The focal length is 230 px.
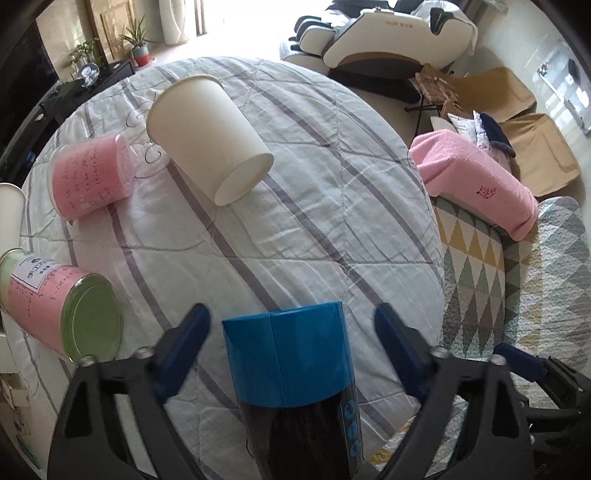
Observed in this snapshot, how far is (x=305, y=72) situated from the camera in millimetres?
239

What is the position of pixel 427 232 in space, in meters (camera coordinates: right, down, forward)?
(0.128, -0.010, 0.186)

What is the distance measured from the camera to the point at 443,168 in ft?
1.69

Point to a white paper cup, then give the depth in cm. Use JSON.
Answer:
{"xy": [211, 140], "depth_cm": 12.6}

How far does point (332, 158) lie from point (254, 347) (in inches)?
6.65

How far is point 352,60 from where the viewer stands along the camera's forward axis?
3.569 ft

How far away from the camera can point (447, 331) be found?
512mm

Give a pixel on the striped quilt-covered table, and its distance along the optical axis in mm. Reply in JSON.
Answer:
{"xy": [296, 222], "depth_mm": 170}

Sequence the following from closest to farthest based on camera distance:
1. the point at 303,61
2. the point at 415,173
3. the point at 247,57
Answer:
the point at 415,173 → the point at 247,57 → the point at 303,61

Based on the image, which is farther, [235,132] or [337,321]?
[235,132]

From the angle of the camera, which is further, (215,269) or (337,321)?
(215,269)

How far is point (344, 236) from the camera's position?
0.17m

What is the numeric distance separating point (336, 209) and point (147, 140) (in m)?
0.20

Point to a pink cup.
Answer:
(89,174)

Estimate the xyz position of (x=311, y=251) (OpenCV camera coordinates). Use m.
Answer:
(0.015, 0.006, 0.164)

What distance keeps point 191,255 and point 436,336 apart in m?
0.21

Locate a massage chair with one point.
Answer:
(388, 37)

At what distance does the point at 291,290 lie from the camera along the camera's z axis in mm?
153

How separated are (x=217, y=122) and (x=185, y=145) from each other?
26 millimetres

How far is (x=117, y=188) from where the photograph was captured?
13.3 cm

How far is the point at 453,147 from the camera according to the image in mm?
488
